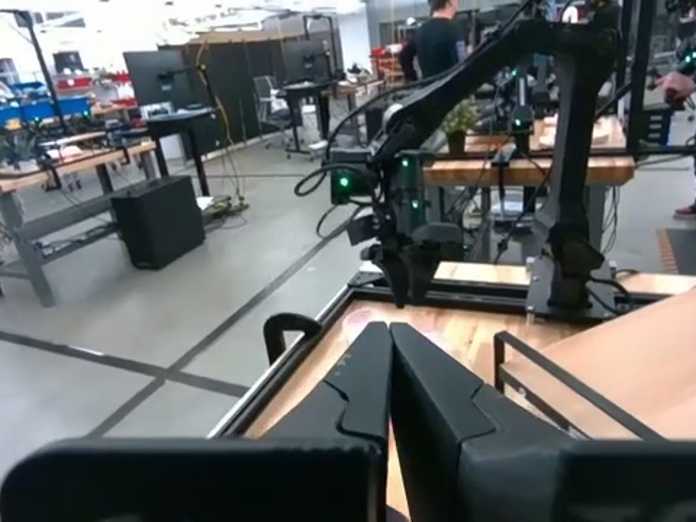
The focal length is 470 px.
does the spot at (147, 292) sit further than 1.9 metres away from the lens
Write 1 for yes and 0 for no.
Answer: 1
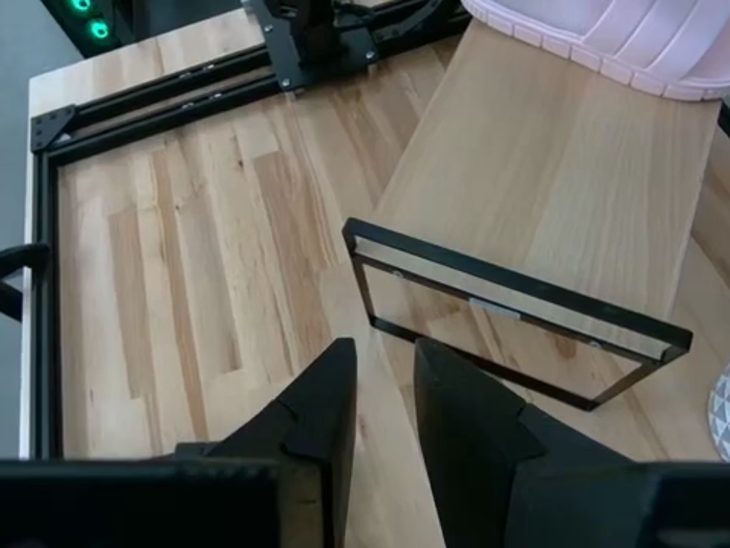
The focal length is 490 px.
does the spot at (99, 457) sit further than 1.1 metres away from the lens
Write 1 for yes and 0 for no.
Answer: 0
